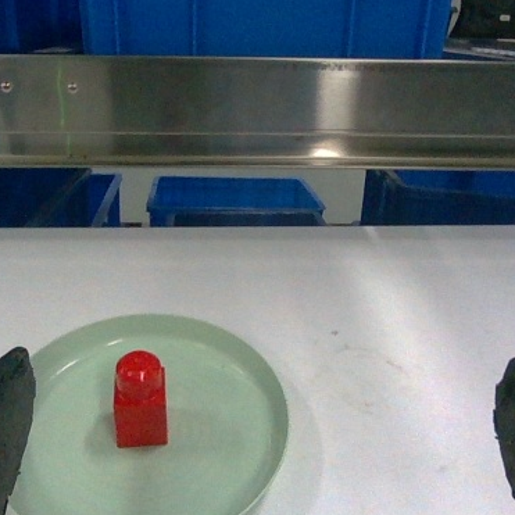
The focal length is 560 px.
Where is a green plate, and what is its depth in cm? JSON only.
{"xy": [102, 499], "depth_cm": 30.8}
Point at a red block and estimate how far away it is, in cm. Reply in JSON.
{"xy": [139, 390], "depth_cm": 31.4}
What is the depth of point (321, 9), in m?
0.47
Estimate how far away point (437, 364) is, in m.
0.41
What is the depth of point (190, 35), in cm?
47.0
